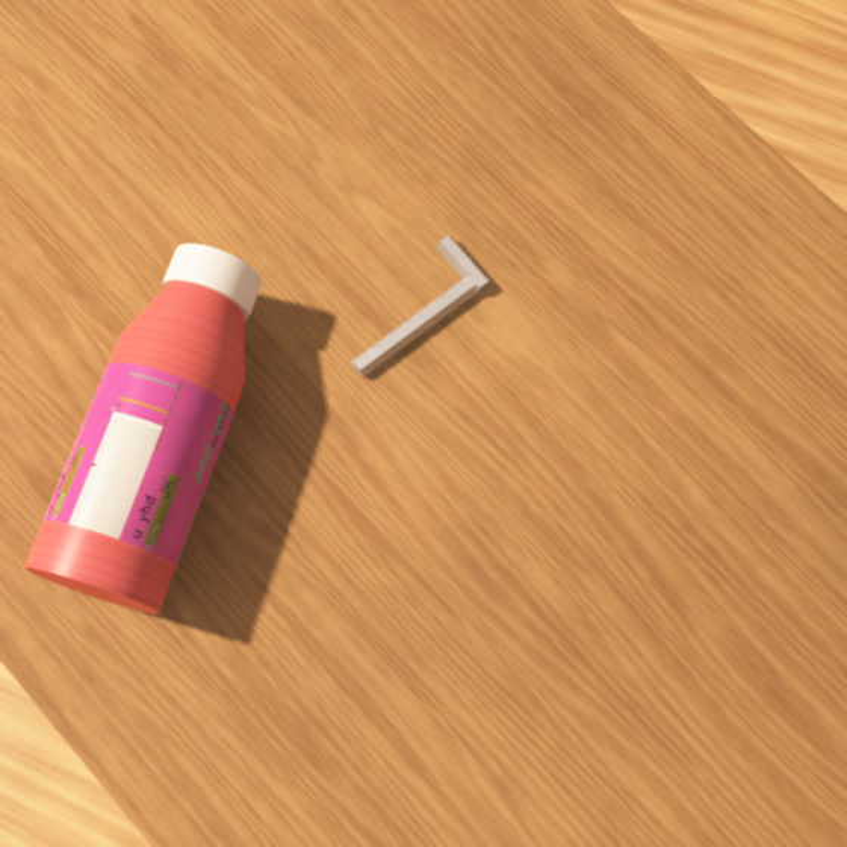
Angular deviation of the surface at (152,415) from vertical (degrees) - 80°
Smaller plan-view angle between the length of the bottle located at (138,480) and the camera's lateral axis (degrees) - 73°
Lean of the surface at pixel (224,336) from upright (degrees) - 39°
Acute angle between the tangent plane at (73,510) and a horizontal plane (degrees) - 24°
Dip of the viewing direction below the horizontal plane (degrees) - 73°
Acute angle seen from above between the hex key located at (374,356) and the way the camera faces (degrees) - 49°
